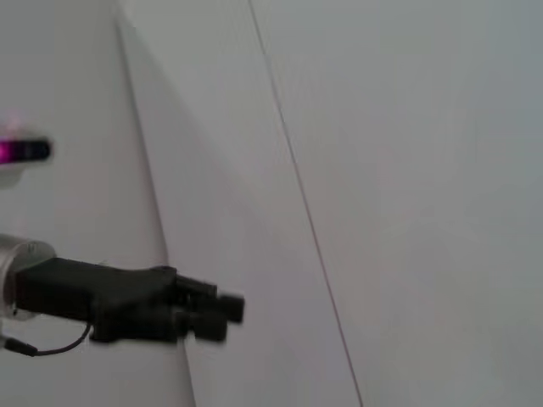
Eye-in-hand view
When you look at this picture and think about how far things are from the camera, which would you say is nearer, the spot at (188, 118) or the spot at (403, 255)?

spot at (403, 255)

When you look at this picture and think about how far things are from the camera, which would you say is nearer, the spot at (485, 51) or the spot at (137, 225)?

spot at (485, 51)

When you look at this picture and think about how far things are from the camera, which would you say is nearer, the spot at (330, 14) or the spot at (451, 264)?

spot at (451, 264)

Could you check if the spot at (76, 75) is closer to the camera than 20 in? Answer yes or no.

no

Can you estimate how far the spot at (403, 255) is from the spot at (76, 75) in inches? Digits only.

27.6

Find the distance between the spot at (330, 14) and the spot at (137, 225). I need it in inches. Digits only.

20.9

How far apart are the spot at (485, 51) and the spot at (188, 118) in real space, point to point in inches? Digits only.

20.3

